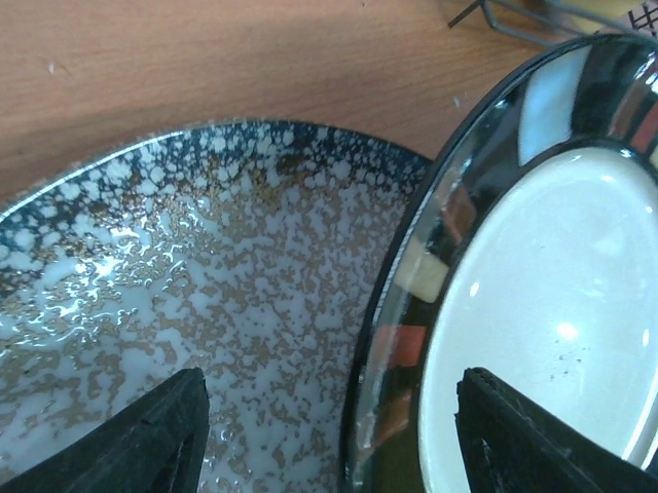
Where does the speckled plate at pixel x=220, y=249 sit laterally compared with the fingertips?
[A] left 33 millimetres
[B] right 33 millimetres
[A] left 33 millimetres
How far should the end effector advance along its axis to be level with the speckled plate at pixel x=220, y=249?
[A] 25 millimetres
[B] 36 millimetres
[B] 36 millimetres
Find how much the speckled plate at pixel x=220, y=249 is above or below the end effector axis, per the wrist camera.
[A] down 21 millimetres
[B] up 21 millimetres
[B] up 21 millimetres
